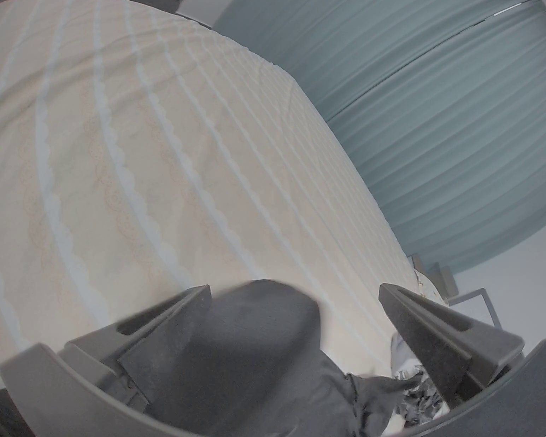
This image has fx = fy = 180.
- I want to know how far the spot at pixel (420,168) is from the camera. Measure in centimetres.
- 101.9 centimetres
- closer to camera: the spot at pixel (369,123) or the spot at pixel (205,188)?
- The spot at pixel (205,188)
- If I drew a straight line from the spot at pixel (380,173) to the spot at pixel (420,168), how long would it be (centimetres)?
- 30.4 centimetres
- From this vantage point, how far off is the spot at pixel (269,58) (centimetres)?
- 121.7 centimetres
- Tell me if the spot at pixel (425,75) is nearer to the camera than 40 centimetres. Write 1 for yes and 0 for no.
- 0
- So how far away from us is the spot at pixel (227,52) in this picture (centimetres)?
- 43.9 centimetres
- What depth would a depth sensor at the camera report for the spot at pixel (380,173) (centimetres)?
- 118.6 centimetres
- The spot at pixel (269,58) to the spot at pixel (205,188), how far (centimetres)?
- 164.7 centimetres
